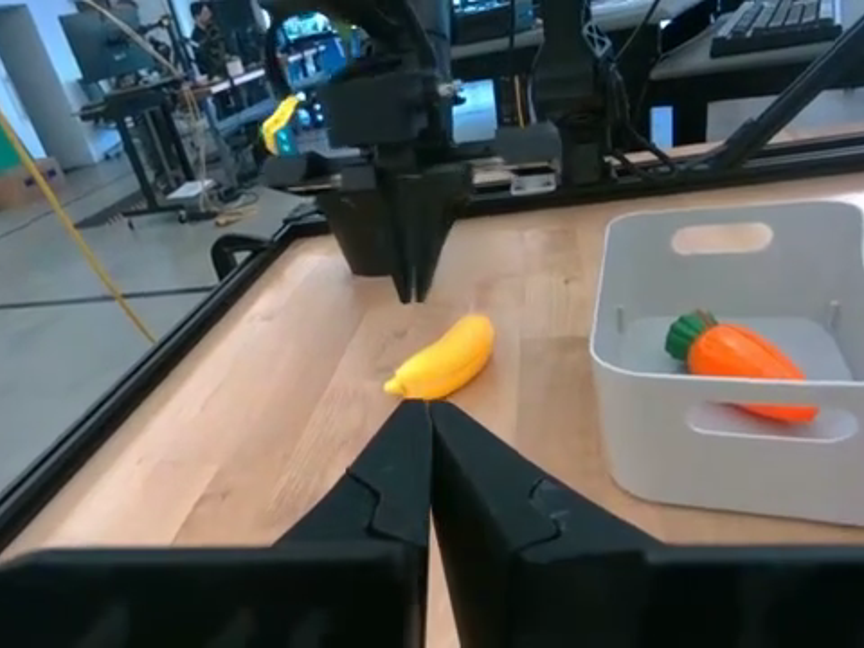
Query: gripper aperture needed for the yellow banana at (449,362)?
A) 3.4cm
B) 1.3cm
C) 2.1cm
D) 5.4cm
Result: A) 3.4cm
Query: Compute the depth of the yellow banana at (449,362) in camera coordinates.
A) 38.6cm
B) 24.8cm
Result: A) 38.6cm
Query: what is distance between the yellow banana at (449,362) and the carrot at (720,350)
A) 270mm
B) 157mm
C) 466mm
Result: B) 157mm
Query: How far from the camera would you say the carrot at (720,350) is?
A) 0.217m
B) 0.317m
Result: B) 0.317m
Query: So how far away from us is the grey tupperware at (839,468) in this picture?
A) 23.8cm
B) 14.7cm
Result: A) 23.8cm
